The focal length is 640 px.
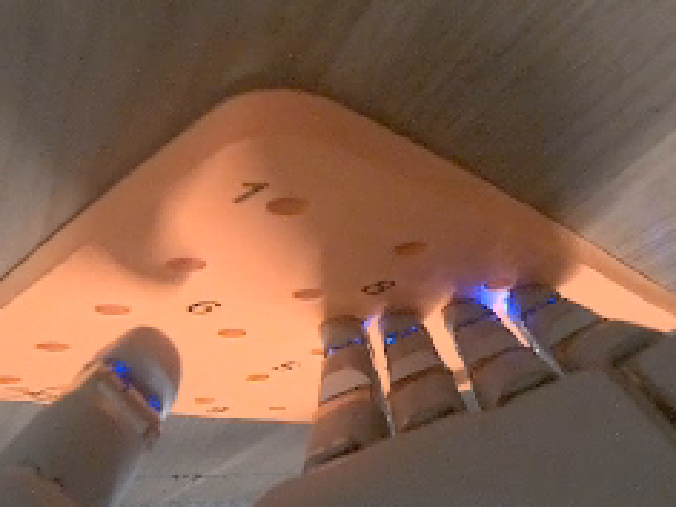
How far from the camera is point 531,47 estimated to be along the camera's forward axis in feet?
0.26

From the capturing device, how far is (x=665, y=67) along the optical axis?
0.08 meters

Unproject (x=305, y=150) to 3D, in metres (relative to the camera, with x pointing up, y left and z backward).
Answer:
(0.013, 0.004, -0.087)

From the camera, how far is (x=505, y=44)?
79mm

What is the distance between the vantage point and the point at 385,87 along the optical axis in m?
0.09

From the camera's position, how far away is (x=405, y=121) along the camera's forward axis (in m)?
0.09

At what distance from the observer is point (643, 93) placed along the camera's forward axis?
0.282ft

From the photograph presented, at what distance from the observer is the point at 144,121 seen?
94 millimetres

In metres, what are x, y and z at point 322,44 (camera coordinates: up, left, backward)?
(0.024, 0.001, -0.081)

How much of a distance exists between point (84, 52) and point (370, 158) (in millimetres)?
38

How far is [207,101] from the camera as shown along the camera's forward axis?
0.09 metres

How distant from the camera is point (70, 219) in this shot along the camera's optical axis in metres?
0.12

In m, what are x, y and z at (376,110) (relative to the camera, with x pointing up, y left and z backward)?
(0.019, -0.006, -0.091)
